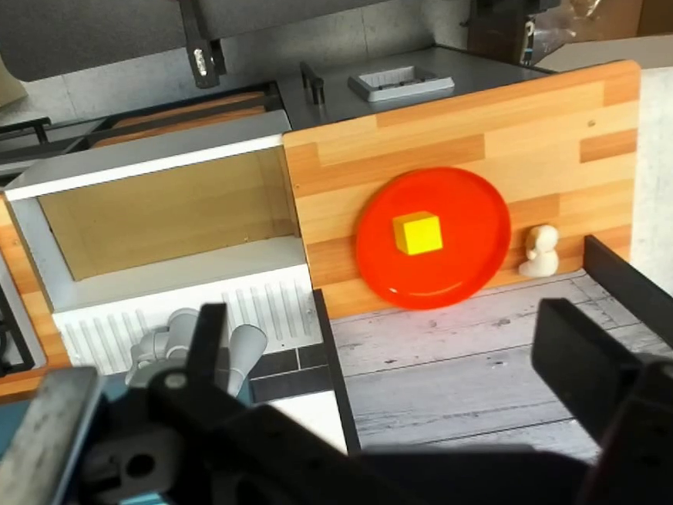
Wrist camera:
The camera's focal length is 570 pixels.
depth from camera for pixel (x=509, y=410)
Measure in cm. 59.5
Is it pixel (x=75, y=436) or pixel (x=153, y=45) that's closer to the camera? pixel (x=75, y=436)
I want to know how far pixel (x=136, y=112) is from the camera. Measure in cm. 115.8
